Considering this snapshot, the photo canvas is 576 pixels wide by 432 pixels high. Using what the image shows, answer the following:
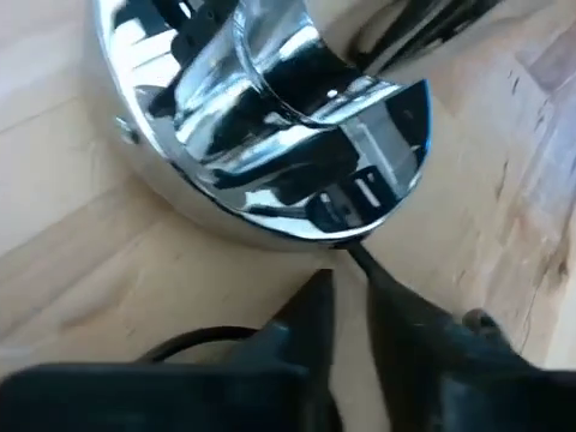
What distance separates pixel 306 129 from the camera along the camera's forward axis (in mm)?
88

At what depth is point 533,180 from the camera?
0.18 m

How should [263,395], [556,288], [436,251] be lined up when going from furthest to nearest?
[556,288] → [436,251] → [263,395]

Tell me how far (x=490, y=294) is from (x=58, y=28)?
16.1cm

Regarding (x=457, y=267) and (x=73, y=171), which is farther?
(x=457, y=267)

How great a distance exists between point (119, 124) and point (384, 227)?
85 mm

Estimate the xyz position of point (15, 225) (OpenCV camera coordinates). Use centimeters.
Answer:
(-5.8, 0.2, 8.3)

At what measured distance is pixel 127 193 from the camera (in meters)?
0.10

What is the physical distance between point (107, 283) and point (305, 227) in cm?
4.7

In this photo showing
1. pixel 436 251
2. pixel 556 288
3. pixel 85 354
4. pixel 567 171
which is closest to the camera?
pixel 85 354

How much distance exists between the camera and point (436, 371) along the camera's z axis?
0.191ft

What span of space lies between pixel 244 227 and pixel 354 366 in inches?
2.05

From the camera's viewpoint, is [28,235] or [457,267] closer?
[28,235]

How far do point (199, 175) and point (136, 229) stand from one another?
23 millimetres

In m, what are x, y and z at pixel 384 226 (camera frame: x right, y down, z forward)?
(0.032, 0.003, 0.130)

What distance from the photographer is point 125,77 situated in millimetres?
83

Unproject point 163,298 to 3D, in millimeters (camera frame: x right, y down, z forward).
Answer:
(-29, 19, 92)

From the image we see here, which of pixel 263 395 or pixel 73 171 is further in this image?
pixel 73 171

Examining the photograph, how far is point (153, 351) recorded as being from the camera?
0.09 metres

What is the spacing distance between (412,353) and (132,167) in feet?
0.25

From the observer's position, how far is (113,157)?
3.81 inches

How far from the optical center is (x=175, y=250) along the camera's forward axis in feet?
0.32

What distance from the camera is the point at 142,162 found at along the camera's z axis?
91mm
